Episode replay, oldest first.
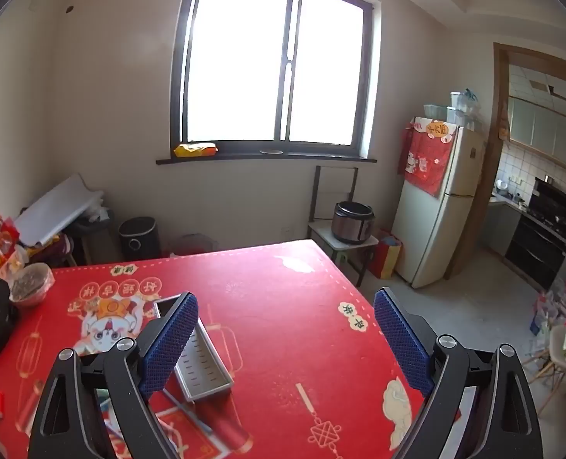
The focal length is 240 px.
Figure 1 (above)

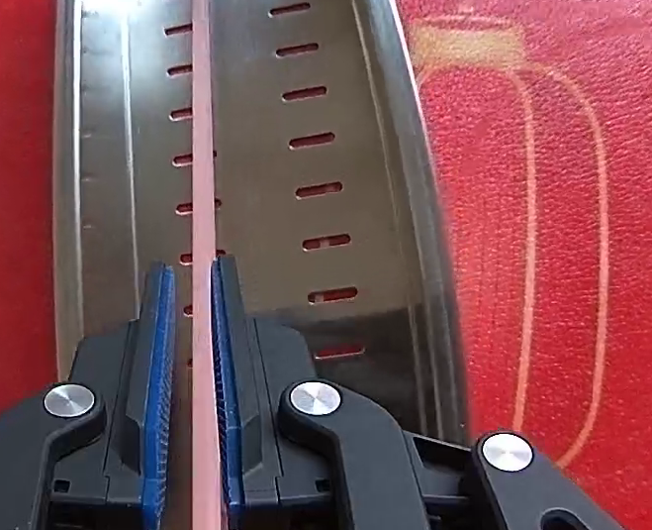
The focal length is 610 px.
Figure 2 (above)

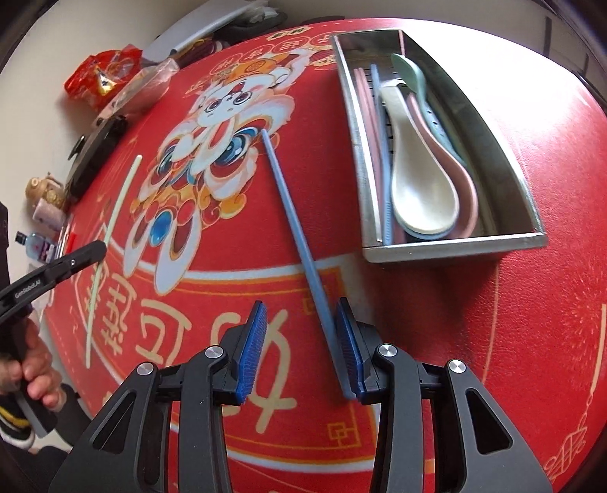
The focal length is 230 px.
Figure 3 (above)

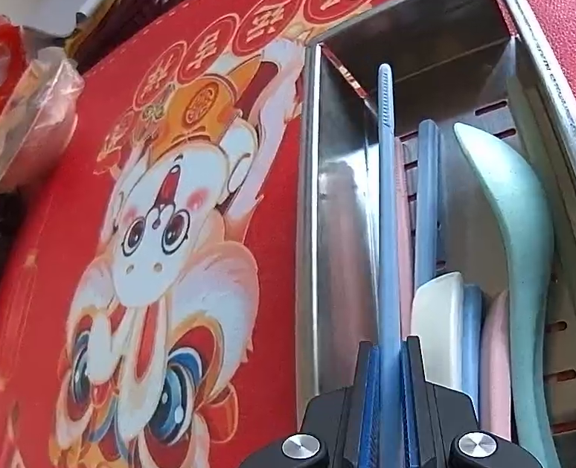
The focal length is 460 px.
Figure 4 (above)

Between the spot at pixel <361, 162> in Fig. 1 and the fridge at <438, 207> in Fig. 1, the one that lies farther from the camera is the spot at pixel <361, 162> in Fig. 1.
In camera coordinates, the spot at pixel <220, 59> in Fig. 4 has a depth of 1 foot.
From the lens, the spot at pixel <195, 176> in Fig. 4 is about 1 foot away.
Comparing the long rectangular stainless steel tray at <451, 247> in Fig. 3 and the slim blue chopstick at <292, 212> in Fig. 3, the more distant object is the slim blue chopstick.
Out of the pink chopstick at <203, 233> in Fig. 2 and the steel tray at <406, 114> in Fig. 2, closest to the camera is the steel tray.
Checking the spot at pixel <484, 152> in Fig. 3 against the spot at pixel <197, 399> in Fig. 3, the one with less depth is the spot at pixel <197, 399> in Fig. 3.
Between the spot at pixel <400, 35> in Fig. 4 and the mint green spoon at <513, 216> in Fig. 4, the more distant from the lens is the spot at pixel <400, 35> in Fig. 4.
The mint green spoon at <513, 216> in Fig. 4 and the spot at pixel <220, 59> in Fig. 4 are 1 foot apart.
